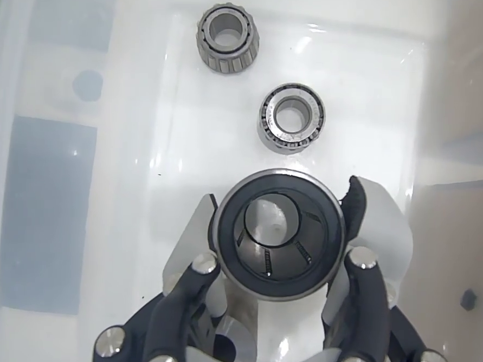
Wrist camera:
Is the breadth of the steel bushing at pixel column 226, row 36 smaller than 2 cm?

No.

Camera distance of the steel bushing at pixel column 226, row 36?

15.4 cm.

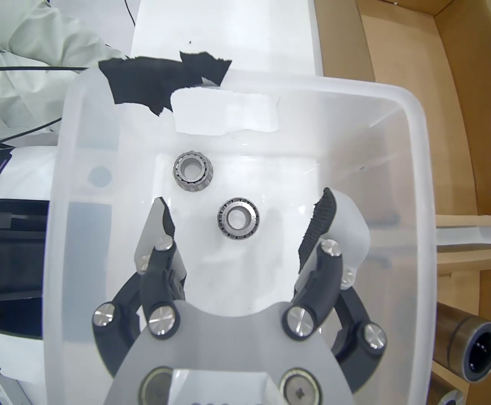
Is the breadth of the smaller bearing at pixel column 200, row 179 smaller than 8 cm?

Yes.

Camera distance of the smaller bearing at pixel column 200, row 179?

17.0 cm.

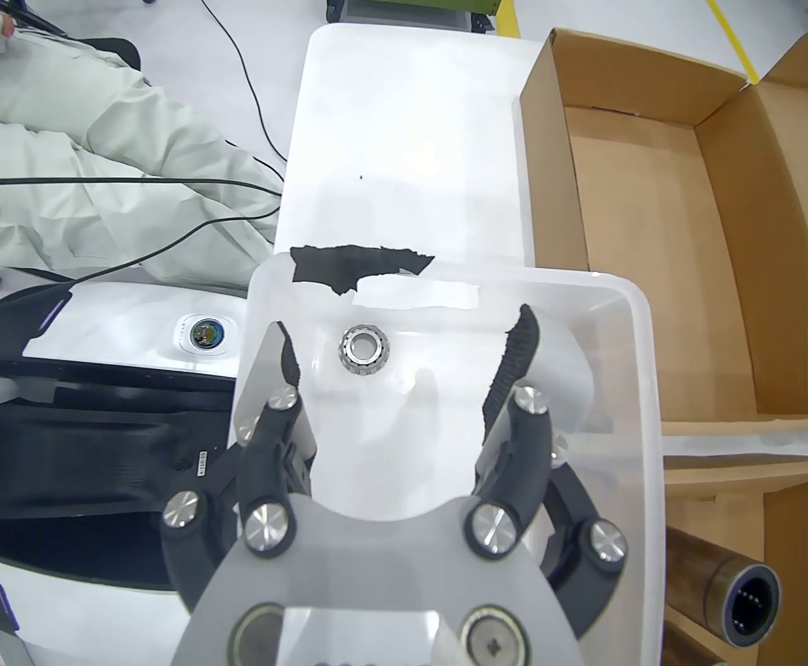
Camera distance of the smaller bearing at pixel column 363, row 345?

22.3 cm.

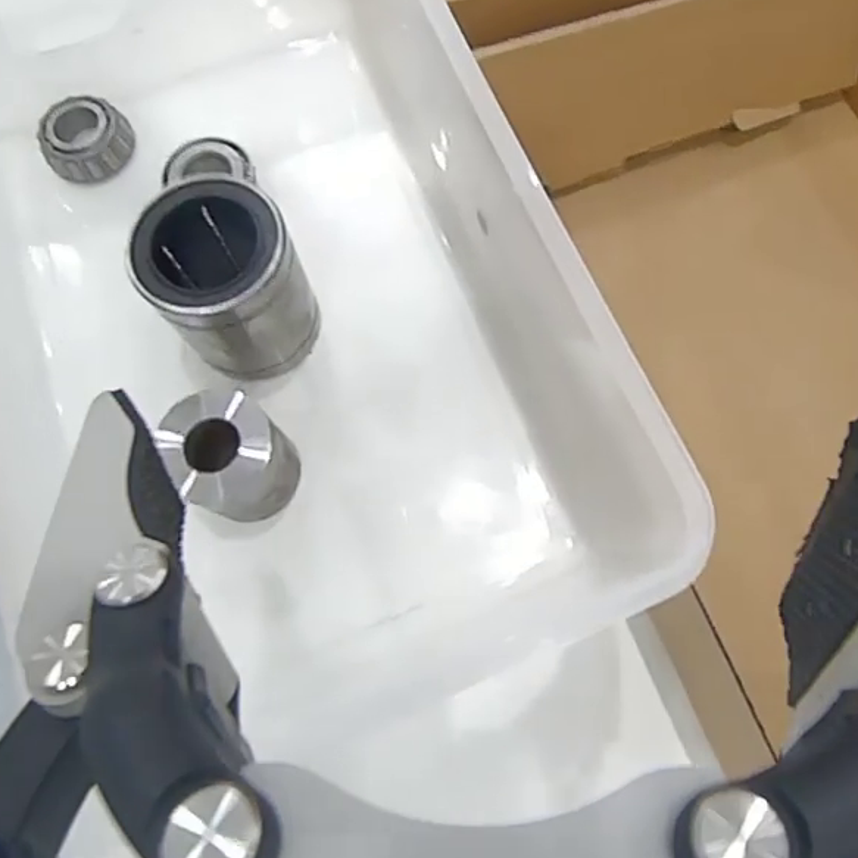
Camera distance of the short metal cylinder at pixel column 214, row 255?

24.8 cm.

